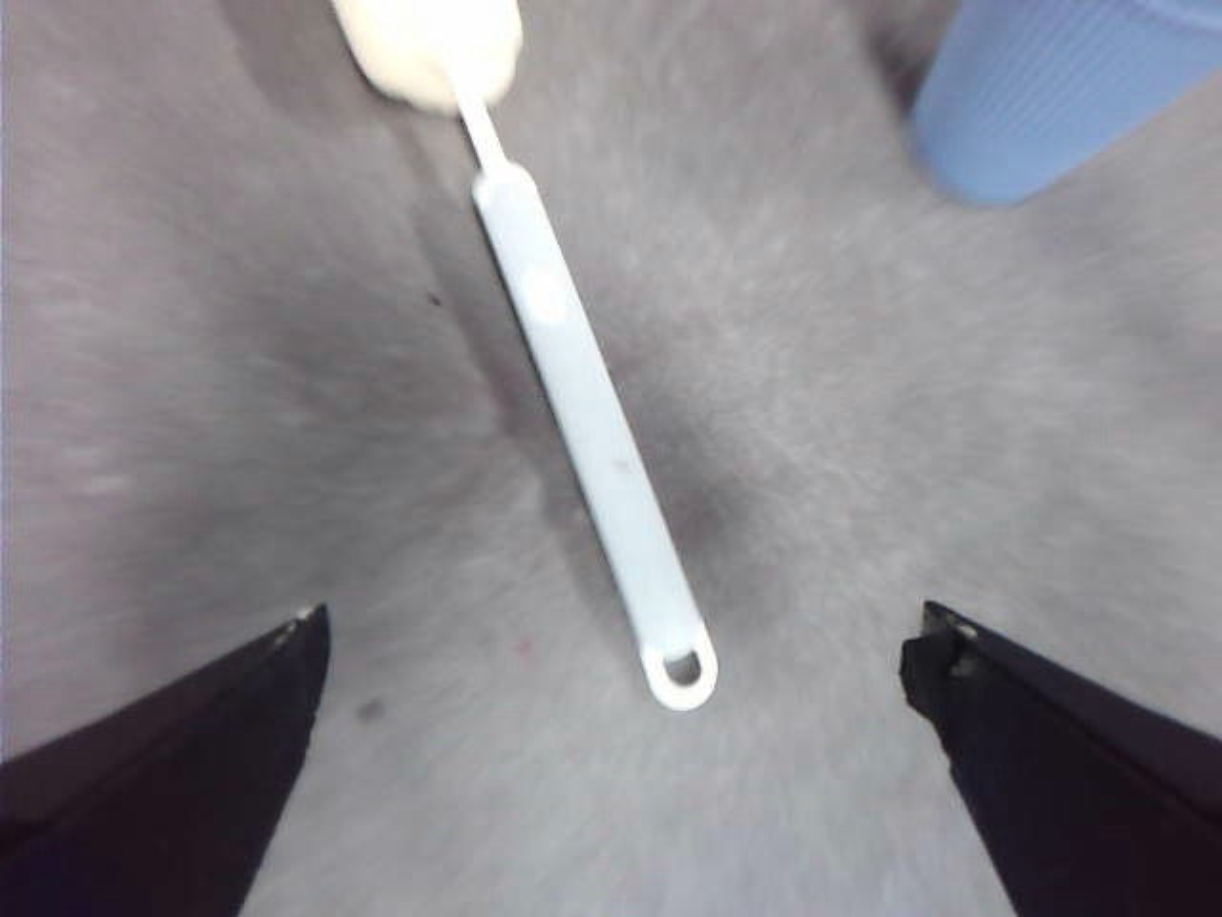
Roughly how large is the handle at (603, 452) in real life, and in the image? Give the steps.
Actual size ≈ 16.8 cm
Edge pixels: (499, 164), (695, 705)
Size in pixels = sqrt((695 - 499)^2 + (705 - 164)^2) = 575 px
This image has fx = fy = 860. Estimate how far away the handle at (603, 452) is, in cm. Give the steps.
Depth = focal length * actual size / size in pixels = 860 * 16.8 / 575 = 25.1 cm
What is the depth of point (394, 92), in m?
0.270
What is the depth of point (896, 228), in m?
0.294
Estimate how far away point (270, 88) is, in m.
0.274
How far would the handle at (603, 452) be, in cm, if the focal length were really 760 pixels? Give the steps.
Depth = focal length * actual size / size in pixels = 760 * 16.8 / 575 = 22.2 cm
